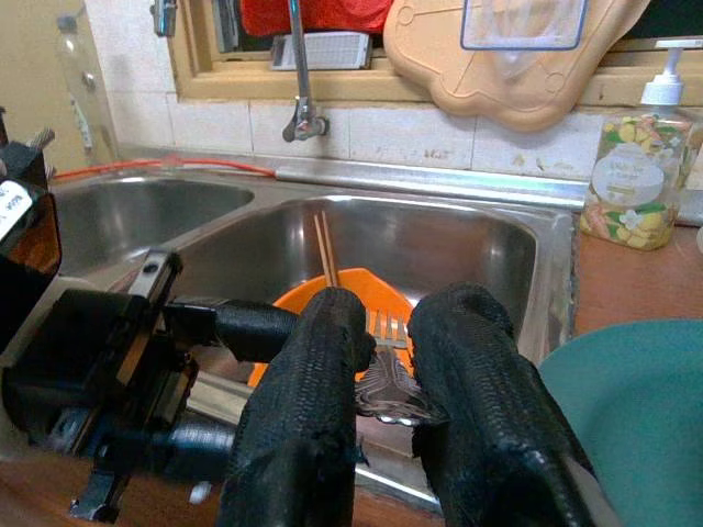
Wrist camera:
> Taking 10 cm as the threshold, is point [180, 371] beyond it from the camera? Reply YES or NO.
YES
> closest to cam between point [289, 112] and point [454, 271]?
point [454, 271]
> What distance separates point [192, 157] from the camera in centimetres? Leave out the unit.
81.4
